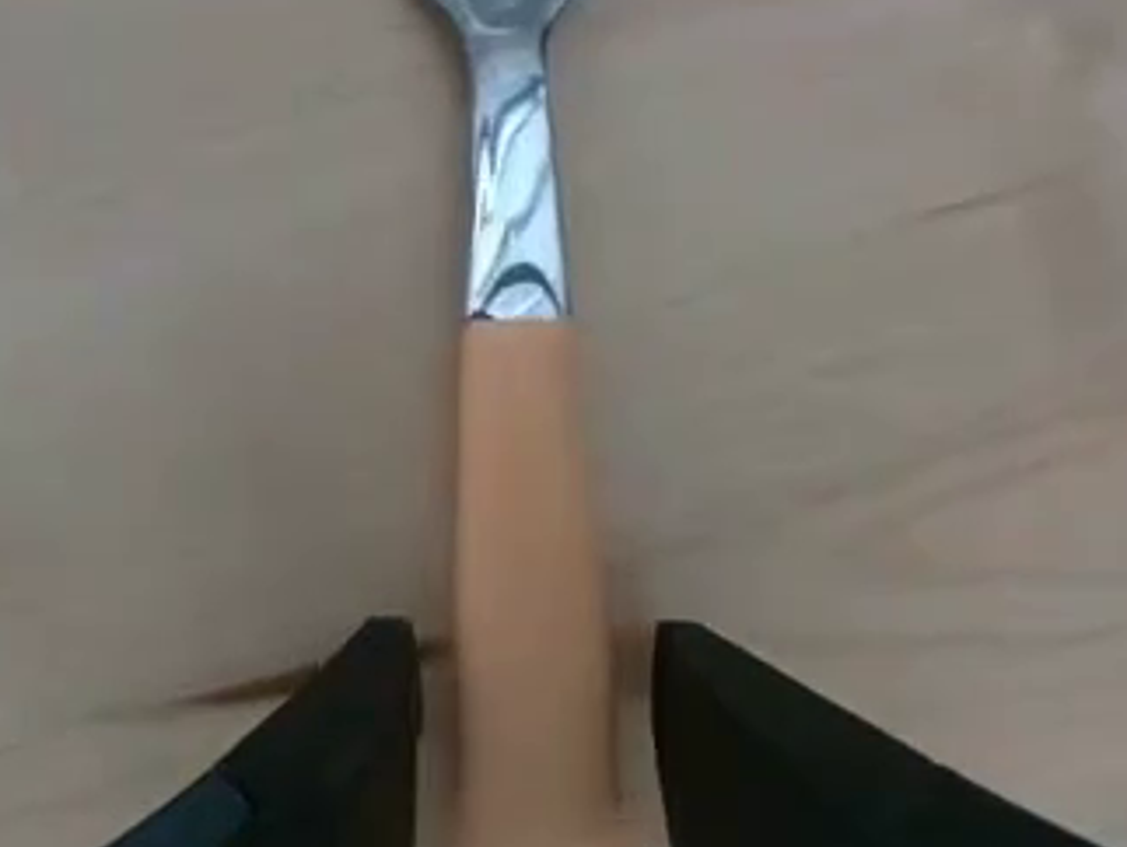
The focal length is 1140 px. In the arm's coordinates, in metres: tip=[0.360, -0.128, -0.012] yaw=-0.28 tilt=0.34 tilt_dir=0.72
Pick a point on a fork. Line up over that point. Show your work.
Fork: at (530, 470)
Where the gripper would land: (517, 678)
Error right in the picture ≈ 0.000 m
Error up in the picture ≈ 0.020 m
Picture right, in the arm's axes = (cos(yaw), sin(yaw)) = (cos(-0.28), sin(-0.28)) = (0.961, -0.276)
Picture up, in the arm's axes = (-sin(yaw), cos(yaw)) = (0.276, 0.961)
Move = error right × picture right + error up × picture up = 0.000 × (0.961, -0.276) + 0.020 × (0.276, 0.961) = (0.006, 0.019) m
Target = tip + move = (0.360, -0.128) + (0.006, 0.019) = (0.366, -0.109) m
Distance to move = √(0.006² + 0.019²) = 0.01992 m
Lined up before the move (within 0.02 m)? 0.01992 < 0.02, so yes
